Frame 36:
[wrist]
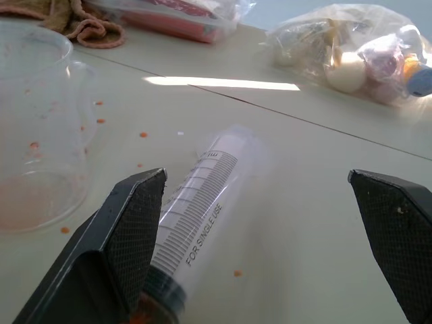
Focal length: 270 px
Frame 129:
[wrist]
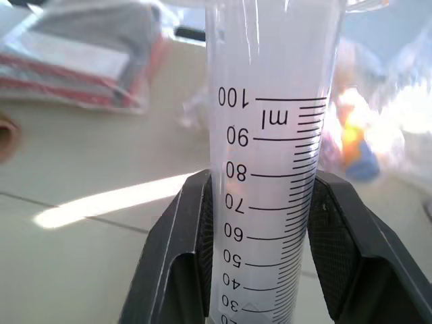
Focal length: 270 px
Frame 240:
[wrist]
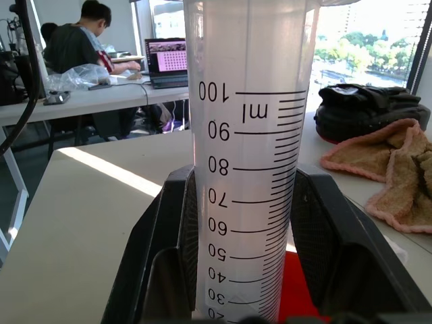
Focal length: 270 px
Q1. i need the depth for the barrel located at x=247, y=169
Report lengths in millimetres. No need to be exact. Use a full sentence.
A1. Seen from the camera, the barrel located at x=247, y=169 lies at a depth of 74 millimetres.

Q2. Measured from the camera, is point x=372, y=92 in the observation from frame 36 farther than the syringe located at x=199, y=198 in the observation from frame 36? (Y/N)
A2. Y

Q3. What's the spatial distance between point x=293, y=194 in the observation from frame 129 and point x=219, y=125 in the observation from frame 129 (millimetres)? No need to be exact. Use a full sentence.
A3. The straight-line distance between point x=293, y=194 in the observation from frame 129 and point x=219, y=125 in the observation from frame 129 is 28 millimetres.

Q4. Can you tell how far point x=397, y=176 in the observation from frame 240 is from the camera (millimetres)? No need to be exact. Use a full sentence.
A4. The scene depth at point x=397, y=176 in the observation from frame 240 is 356 millimetres.

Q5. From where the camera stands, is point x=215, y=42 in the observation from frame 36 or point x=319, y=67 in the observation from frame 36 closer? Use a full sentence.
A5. The nearer to the camera, of point x=215, y=42 in the observation from frame 36 and point x=319, y=67 in the observation from frame 36, is point x=319, y=67 in the observation from frame 36.

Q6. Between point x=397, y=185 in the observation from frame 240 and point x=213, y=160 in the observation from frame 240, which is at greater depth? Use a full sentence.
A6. From the camera's viewpoint, the farther of point x=397, y=185 in the observation from frame 240 and point x=213, y=160 in the observation from frame 240 is point x=397, y=185 in the observation from frame 240.

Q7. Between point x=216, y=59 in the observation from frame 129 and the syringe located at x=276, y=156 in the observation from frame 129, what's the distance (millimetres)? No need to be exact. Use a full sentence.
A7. The distance separating point x=216, y=59 in the observation from frame 129 and the syringe located at x=276, y=156 in the observation from frame 129 is roughly 30 millimetres.

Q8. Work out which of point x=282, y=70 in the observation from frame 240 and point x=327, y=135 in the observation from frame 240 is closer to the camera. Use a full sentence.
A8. When point x=282, y=70 in the observation from frame 240 and point x=327, y=135 in the observation from frame 240 are compared by distance to the camera, the closer is point x=282, y=70 in the observation from frame 240.

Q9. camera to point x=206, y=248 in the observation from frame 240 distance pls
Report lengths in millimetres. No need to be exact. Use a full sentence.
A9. Point x=206, y=248 in the observation from frame 240 sits 92 millimetres from the camera.

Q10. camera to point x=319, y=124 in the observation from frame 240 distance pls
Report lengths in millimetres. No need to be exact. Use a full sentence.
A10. The camera's distance to point x=319, y=124 in the observation from frame 240 comes out to 522 millimetres.

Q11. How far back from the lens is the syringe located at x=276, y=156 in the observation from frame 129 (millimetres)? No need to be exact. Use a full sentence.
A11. From the lens, the syringe located at x=276, y=156 in the observation from frame 129 is about 68 millimetres away.

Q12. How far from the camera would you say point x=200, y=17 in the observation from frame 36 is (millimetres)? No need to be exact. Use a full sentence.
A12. Looking through the camera, point x=200, y=17 in the observation from frame 36 is about 412 millimetres away.

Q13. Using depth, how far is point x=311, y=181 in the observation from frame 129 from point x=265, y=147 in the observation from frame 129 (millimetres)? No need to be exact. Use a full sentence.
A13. Point x=311, y=181 in the observation from frame 129 and point x=265, y=147 in the observation from frame 129 sit about 19 millimetres from each other.

